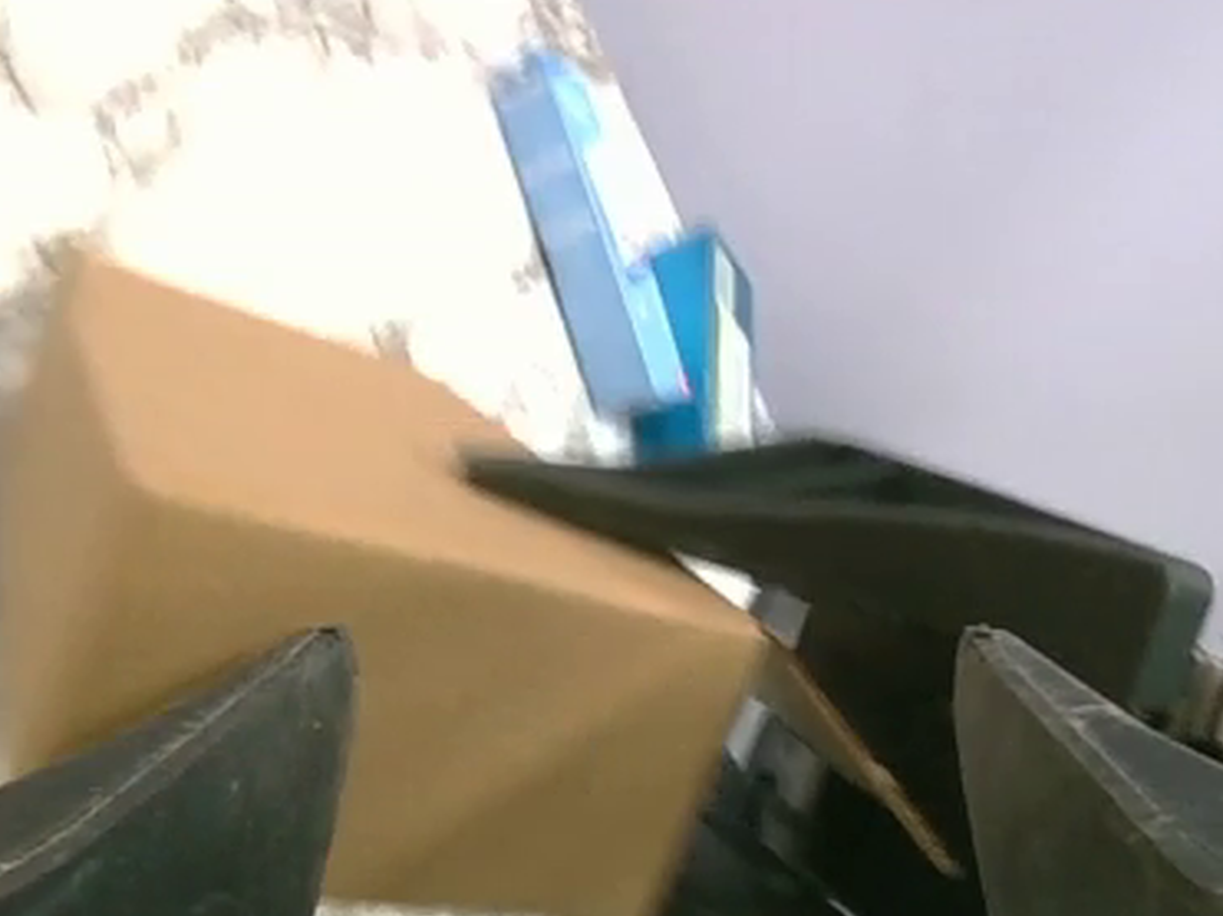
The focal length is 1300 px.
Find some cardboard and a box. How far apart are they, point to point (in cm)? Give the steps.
Cardboard: pixel (229, 479), depth ≈ 15.4 cm
Box: pixel (558, 149), depth ≈ 58.6 cm
Difference in the image plane ≈ 15.5 cm
Depth difference = 58.6 - 15.4 = 43.2 cm
Total distance = sqrt(difference in the image plane^2 + depth difference^2) = sqrt(15.5^2 + 43.2^2) = 45.9 cm
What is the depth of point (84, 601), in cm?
14.1
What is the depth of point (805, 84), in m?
0.749
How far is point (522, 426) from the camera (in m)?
0.530
